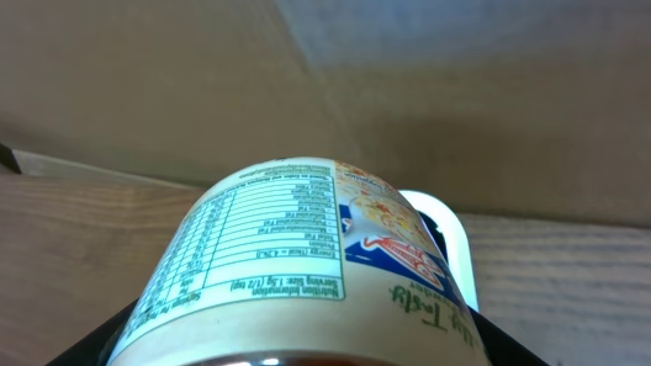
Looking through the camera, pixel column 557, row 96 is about 149 mm away.
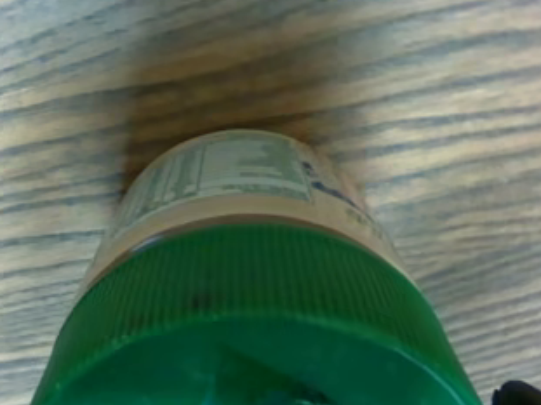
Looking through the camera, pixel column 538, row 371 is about 173 mm away.
